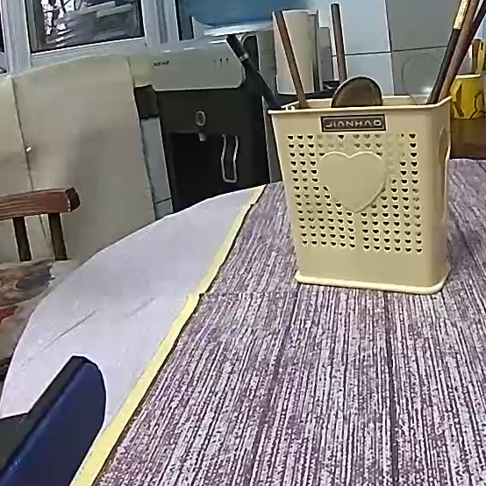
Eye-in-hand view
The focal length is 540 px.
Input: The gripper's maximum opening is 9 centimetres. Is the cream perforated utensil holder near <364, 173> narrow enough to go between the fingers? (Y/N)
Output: N
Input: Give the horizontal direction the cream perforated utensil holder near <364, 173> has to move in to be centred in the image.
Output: Left
